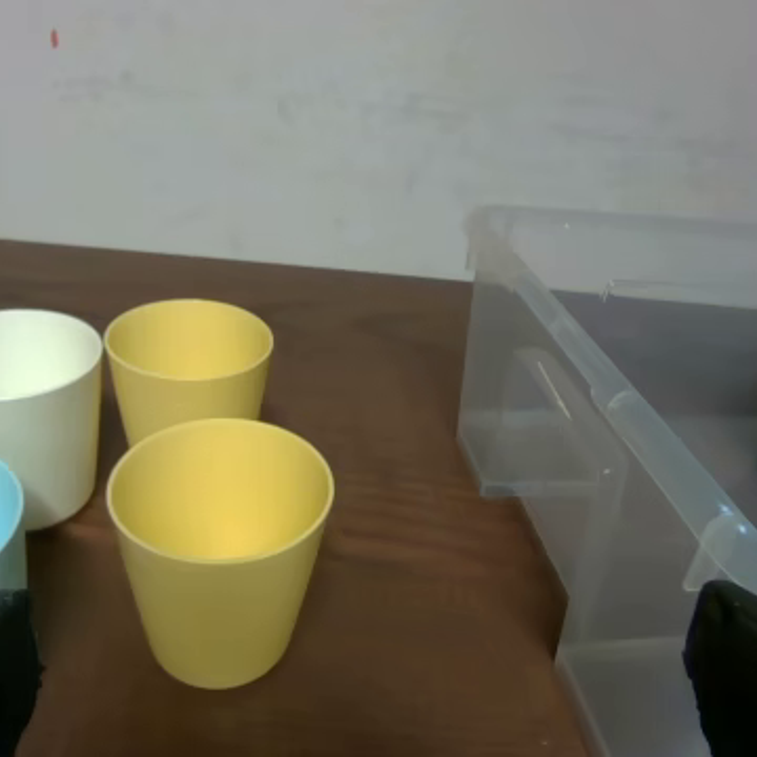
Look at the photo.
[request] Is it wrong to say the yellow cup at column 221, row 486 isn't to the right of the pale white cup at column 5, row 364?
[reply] Yes
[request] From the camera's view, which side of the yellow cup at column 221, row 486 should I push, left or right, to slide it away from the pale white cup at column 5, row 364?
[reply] Left
